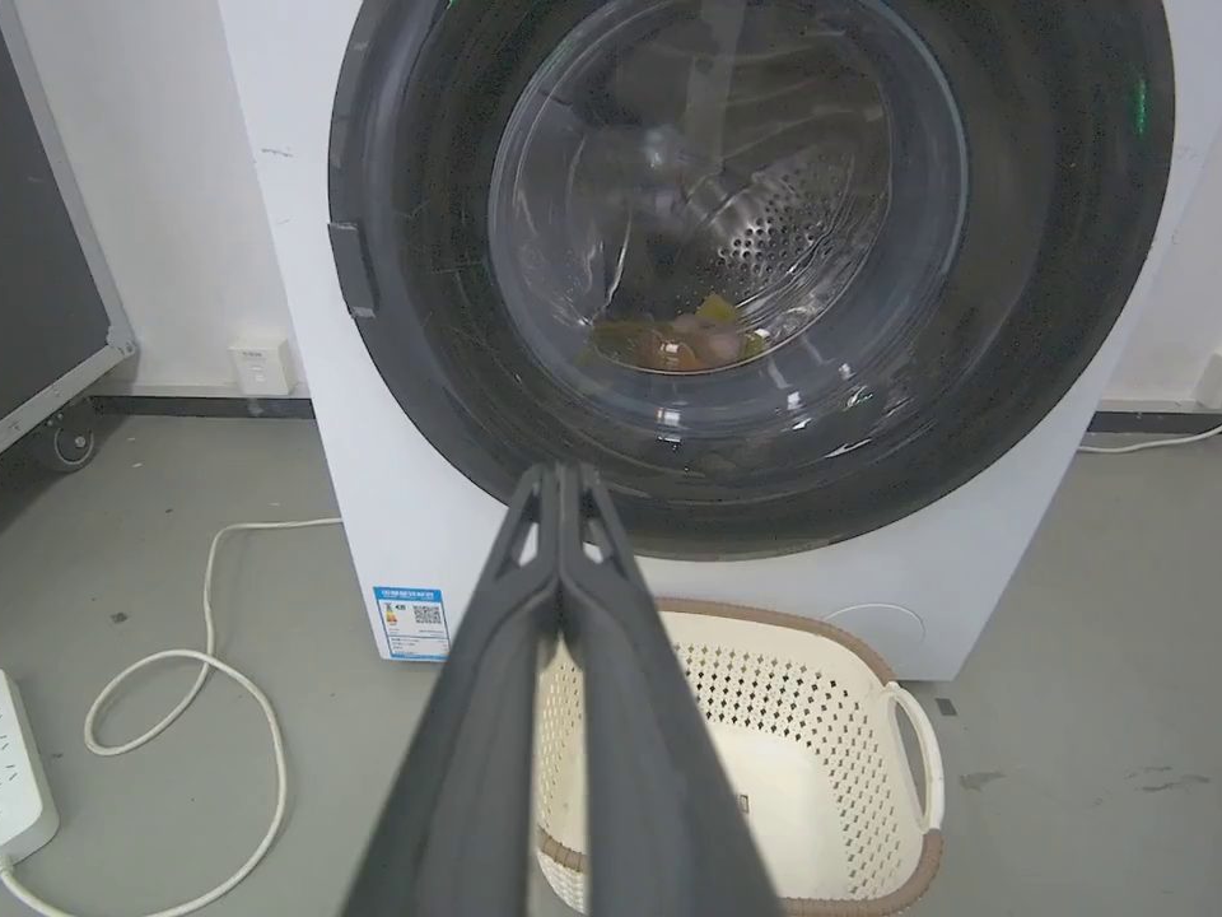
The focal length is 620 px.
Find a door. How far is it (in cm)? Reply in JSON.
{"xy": [421, 330], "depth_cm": 43.0}
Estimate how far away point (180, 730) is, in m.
0.65
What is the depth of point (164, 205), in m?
0.97
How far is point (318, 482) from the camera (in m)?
1.01
